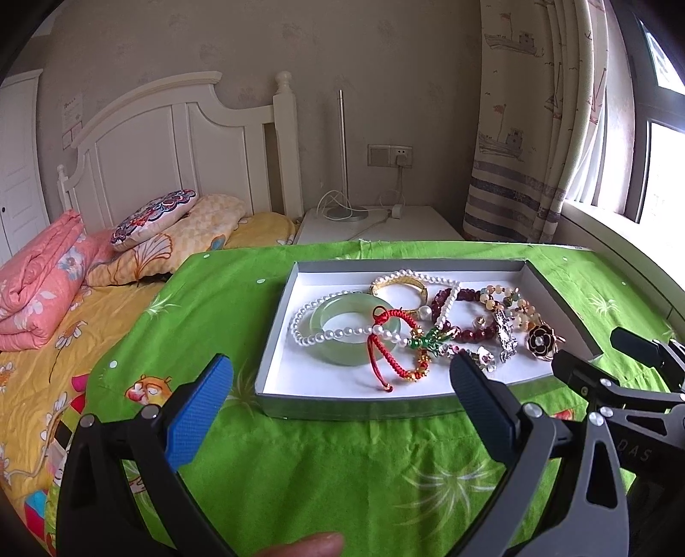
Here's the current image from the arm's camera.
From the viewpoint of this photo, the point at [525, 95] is 47.5 centimeters away.
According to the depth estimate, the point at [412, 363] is 20.1 centimeters from the camera.
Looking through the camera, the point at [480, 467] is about 12.1 centimeters away.
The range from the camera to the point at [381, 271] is 29.2 centimeters.
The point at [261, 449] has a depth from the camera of 14.3 centimeters.
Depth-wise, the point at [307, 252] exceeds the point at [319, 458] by 23.1 centimeters.
